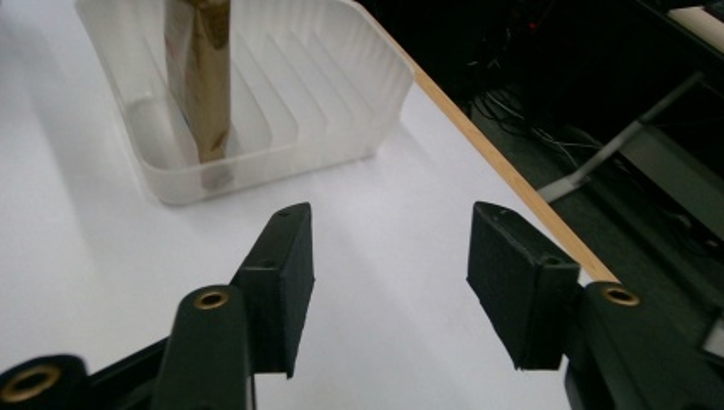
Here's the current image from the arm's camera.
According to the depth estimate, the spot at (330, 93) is 399 mm from the camera.
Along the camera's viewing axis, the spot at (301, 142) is 297 mm out.
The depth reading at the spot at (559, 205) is 1587 mm.
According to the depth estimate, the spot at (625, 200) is 1789 mm from the camera.
